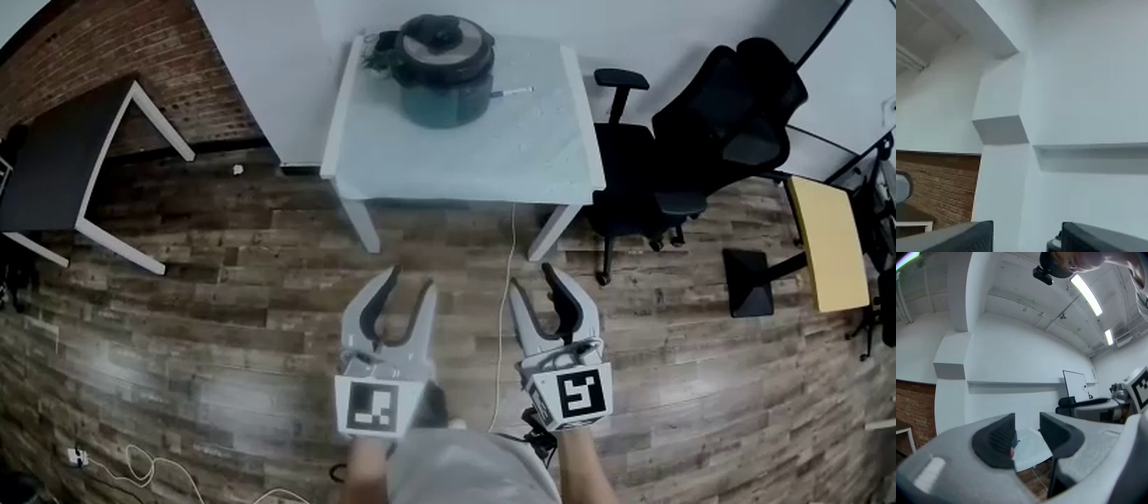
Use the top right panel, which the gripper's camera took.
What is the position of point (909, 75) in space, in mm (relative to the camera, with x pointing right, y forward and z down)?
(-2223, 3287, -1024)

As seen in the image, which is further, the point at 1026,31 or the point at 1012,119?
the point at 1026,31

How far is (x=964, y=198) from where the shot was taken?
60.39 inches

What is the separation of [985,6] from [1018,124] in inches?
28.58

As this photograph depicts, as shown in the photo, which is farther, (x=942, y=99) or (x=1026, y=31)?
(x=942, y=99)

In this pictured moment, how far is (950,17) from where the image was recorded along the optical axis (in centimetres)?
224.1

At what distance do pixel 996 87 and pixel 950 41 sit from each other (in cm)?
204.2

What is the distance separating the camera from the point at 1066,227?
0.09 meters

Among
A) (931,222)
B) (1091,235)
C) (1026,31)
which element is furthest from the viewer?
(931,222)

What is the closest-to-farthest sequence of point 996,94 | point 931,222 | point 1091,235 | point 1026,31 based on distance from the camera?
1. point 1091,235
2. point 996,94
3. point 1026,31
4. point 931,222

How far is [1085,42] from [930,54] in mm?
2857

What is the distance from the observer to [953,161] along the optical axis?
179.6 centimetres

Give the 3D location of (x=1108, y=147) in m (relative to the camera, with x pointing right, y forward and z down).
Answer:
(0.489, 0.960, 0.119)

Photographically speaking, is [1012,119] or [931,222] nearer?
[1012,119]

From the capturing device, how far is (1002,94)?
1.18 m

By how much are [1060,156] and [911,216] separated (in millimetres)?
1593

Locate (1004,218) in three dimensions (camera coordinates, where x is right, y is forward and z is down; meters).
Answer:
(-0.104, 1.008, 0.552)

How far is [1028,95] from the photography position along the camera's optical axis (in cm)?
114.0

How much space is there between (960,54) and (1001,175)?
6.053ft

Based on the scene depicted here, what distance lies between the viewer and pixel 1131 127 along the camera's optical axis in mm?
844

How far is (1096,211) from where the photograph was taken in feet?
3.01

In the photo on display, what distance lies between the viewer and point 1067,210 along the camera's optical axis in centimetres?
101.0

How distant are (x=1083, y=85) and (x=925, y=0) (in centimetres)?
229.3
